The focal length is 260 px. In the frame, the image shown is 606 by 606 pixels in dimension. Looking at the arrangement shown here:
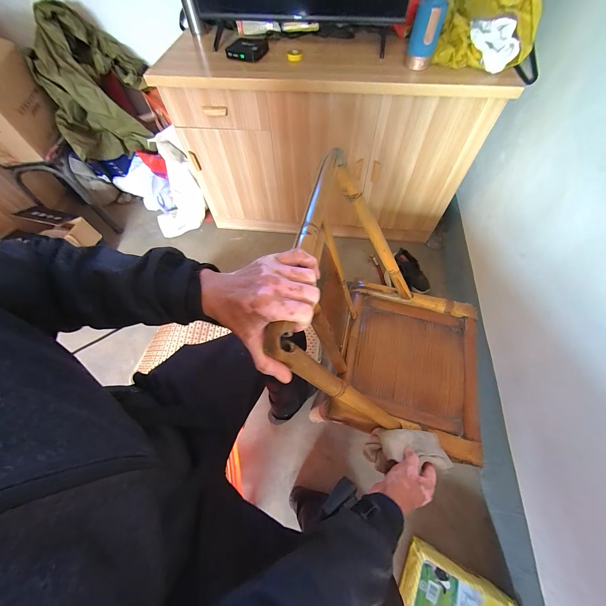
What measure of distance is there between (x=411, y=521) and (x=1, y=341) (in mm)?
1102

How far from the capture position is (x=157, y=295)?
1.015 feet

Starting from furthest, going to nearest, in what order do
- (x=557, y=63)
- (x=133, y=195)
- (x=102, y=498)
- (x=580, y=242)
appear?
1. (x=133, y=195)
2. (x=557, y=63)
3. (x=580, y=242)
4. (x=102, y=498)

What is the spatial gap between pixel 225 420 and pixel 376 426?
336 mm

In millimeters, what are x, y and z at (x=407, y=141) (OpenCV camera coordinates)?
(392, -606, 963)

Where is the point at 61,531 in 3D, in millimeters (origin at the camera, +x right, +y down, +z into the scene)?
(-141, 133, 150)

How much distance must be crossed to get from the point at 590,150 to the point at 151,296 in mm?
1028

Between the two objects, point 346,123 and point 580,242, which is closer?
point 580,242

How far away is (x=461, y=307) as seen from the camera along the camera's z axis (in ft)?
2.39

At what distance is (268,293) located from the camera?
280 millimetres

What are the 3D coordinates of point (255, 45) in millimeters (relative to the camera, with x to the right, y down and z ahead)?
(-165, -904, 904)

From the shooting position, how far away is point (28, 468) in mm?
148

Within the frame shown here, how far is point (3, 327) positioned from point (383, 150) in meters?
1.15

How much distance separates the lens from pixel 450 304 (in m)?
0.73

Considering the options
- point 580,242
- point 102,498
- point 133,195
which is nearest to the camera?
point 102,498

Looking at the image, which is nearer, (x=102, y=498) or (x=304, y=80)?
(x=102, y=498)

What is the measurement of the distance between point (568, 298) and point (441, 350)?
0.37m

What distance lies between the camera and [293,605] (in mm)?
262

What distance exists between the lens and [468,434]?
59.2 centimetres

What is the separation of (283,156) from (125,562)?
1236mm

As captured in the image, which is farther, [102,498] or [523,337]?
[523,337]

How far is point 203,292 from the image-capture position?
1.016ft

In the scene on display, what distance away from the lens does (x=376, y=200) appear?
3.957ft
